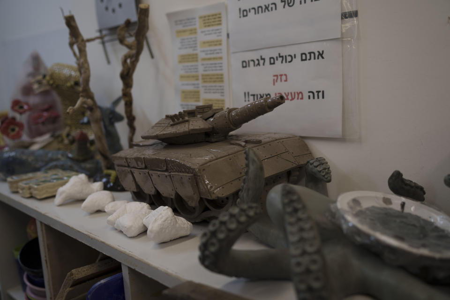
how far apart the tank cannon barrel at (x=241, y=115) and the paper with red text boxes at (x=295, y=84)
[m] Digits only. 0.163
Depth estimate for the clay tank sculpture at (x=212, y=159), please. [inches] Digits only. 40.9
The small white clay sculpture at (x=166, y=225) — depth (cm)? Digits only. 103.4
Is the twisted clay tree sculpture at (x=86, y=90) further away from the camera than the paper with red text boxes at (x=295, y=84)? yes
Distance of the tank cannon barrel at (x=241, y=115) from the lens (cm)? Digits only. 110.4
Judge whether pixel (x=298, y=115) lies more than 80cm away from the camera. yes
